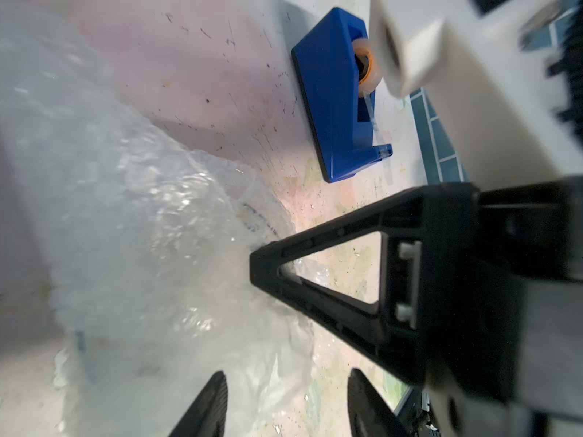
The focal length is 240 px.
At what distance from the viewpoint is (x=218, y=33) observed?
0.729ft

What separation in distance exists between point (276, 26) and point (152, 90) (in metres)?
0.167

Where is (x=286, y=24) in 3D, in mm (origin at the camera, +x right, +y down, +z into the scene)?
(-5, -203, 287)

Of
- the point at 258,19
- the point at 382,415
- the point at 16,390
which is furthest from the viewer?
the point at 258,19

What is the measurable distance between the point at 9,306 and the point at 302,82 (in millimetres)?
292

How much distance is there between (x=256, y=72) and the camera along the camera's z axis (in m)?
0.247

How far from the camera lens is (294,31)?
295 mm

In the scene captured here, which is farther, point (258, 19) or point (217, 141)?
point (258, 19)

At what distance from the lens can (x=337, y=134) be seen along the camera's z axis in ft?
0.902

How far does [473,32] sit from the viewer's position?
77 millimetres

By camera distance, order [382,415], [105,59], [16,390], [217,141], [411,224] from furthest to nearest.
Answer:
[217,141]
[105,59]
[16,390]
[411,224]
[382,415]

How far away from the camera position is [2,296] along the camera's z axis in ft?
0.380

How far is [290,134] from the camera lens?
0.267m

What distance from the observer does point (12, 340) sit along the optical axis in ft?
0.379

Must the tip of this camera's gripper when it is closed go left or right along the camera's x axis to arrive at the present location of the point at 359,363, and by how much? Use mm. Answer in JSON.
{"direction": "right", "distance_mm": 85}

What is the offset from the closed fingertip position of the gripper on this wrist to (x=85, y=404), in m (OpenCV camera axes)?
(-0.107, 0.036, 0.029)

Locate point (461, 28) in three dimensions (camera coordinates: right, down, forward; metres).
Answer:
(0.051, -0.053, 0.076)

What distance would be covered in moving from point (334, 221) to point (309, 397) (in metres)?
0.210

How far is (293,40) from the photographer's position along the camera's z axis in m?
0.291

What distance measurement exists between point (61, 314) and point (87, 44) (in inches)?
5.95

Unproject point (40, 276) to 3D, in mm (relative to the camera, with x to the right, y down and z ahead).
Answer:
(-132, 29, 125)

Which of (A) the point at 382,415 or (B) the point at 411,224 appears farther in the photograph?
(B) the point at 411,224

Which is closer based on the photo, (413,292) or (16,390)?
(413,292)

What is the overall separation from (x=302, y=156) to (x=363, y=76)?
3.87 inches

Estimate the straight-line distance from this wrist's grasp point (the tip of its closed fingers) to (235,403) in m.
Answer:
0.102

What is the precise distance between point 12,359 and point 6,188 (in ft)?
0.260

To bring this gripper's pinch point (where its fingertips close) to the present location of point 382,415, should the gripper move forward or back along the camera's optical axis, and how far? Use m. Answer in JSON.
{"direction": "back", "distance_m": 0.026}
